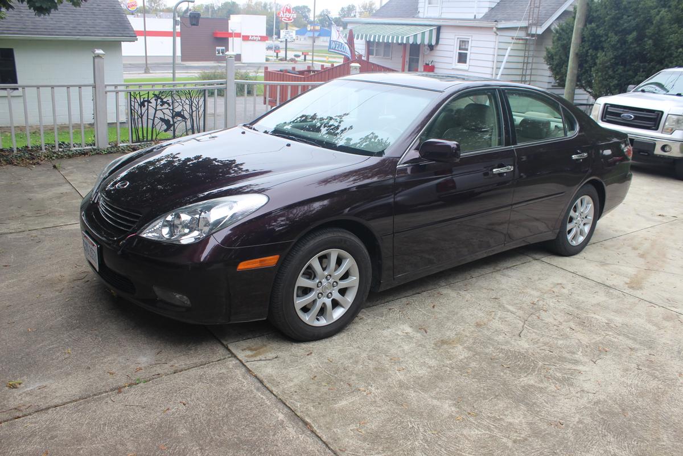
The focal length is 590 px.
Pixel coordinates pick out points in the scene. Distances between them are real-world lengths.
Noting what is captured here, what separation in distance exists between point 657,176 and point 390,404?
840 centimetres

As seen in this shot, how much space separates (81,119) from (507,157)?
6296 mm

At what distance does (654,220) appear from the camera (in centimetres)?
715

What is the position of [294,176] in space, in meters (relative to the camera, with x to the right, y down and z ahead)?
(-0.29, -0.31, 3.64)

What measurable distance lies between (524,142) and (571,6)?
1704cm

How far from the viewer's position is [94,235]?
367 cm

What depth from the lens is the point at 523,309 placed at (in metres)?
4.47

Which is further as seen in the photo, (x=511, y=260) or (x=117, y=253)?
(x=511, y=260)

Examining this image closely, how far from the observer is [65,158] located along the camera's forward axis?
8.22 m

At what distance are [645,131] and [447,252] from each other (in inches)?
269

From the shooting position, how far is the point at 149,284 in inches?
132

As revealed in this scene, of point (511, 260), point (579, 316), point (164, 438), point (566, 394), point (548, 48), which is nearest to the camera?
point (164, 438)

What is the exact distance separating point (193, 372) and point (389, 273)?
57.9 inches

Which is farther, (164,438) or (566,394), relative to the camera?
(566,394)

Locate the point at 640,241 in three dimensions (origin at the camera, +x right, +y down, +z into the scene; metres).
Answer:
(3.18, 0.14, 6.34)

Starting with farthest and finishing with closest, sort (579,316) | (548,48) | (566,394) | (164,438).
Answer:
(548,48), (579,316), (566,394), (164,438)

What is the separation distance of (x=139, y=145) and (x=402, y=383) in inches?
283

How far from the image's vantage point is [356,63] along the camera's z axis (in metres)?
21.9

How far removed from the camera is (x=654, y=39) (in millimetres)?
13984

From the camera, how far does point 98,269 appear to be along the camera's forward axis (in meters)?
3.69

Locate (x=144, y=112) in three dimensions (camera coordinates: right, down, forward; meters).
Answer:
(-3.09, -1.81, 9.31)

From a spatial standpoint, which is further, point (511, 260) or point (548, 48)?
point (548, 48)

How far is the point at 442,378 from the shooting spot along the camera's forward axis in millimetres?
3447
